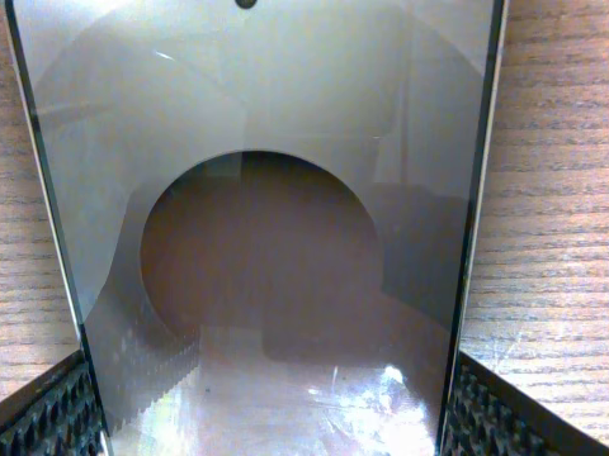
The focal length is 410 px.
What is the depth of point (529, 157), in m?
0.079
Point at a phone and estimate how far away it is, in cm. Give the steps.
Position in the image: (259, 128)
Edges: (52, 227), (475, 227)
Size in the image = 475 - 52 = 423 px
Real size ≈ 8.6 cm
Distance = focal length × real size / size in the image = 410 × 8.6 / 423 = 8.3 cm
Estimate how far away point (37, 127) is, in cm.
7.7
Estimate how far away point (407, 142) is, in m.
0.077
